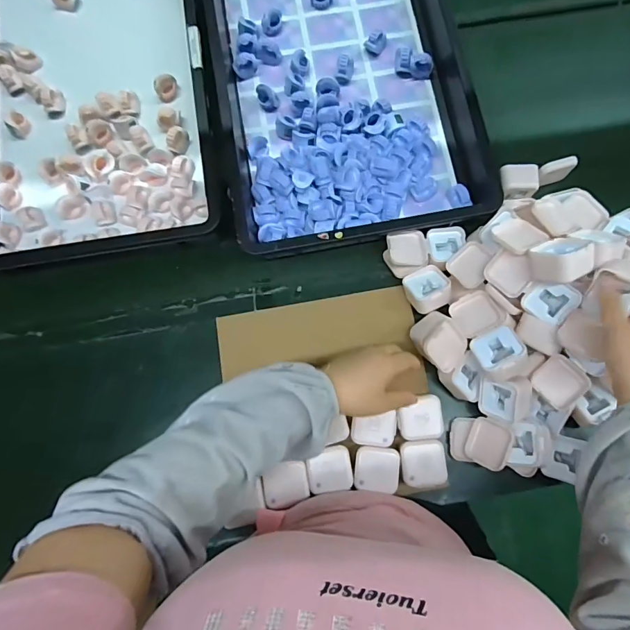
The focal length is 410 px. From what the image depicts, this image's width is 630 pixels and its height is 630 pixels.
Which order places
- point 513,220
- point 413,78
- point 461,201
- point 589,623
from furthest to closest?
point 413,78
point 461,201
point 513,220
point 589,623

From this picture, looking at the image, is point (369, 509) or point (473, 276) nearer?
point (369, 509)

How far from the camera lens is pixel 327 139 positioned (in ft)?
2.078

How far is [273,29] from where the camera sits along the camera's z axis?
0.698 m

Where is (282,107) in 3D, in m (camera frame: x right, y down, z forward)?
(-0.048, -0.325, 0.662)

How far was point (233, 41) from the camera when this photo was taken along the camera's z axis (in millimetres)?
701

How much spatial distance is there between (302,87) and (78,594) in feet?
2.216

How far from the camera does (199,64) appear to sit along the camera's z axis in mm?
620

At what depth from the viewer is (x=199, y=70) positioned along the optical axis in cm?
61.8

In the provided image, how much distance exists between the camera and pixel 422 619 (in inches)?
8.30

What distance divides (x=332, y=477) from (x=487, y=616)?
0.985 feet

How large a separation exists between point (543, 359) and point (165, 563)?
45.4cm

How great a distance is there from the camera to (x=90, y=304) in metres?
0.651

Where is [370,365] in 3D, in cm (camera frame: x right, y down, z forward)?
(6.0, 5.3, 43.2)

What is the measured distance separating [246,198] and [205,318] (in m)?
0.189

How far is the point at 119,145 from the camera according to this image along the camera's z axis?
66.7 cm

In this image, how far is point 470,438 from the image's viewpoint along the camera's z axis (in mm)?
521

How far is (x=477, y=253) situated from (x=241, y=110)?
435mm

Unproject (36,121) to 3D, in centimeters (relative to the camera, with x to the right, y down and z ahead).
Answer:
(-42.7, -29.9, 69.0)

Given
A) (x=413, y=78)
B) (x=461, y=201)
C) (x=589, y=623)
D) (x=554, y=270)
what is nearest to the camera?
(x=589, y=623)

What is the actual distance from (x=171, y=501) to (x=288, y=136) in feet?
1.756

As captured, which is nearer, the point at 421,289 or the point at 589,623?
the point at 589,623

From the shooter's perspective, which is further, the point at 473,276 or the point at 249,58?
the point at 249,58
